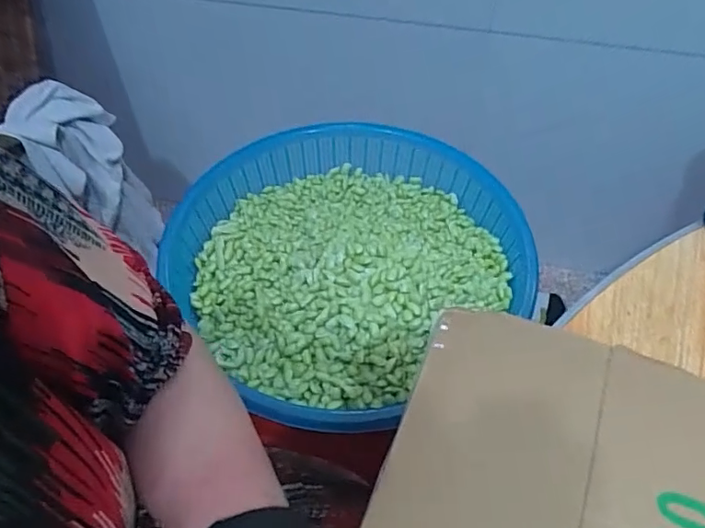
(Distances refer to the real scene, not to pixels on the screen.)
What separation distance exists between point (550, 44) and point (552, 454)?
0.600 metres

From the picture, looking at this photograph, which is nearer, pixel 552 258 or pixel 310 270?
pixel 310 270

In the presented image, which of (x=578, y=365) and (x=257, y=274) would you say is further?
(x=257, y=274)

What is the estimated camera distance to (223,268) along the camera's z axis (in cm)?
63.2

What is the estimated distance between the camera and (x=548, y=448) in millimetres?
340

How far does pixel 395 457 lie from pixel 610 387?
148 millimetres

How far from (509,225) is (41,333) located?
53.7cm

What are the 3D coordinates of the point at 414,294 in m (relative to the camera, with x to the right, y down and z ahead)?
(0.059, 0.029, 0.524)

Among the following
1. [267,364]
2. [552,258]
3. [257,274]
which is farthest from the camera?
[552,258]

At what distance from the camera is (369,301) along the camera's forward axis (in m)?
0.520

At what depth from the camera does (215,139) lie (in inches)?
47.34

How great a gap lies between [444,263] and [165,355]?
33.6 cm

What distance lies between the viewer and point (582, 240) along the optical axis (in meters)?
1.235

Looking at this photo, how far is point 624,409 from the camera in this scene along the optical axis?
1.146 feet

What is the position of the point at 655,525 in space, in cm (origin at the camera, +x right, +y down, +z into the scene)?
(17.4, 15.0, 31.5)

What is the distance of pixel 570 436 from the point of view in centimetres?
34.2

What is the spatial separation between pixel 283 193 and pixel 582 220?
2.497 feet

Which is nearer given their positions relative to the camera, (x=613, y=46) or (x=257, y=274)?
(x=257, y=274)

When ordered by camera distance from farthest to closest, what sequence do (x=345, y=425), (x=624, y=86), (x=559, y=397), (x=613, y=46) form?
(x=624, y=86)
(x=613, y=46)
(x=345, y=425)
(x=559, y=397)

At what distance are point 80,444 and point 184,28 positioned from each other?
814 mm

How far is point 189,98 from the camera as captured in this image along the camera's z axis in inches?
43.80

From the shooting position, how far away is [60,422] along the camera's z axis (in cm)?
24.9

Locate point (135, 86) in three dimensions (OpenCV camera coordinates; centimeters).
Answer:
(-43.9, -36.0, 111.1)
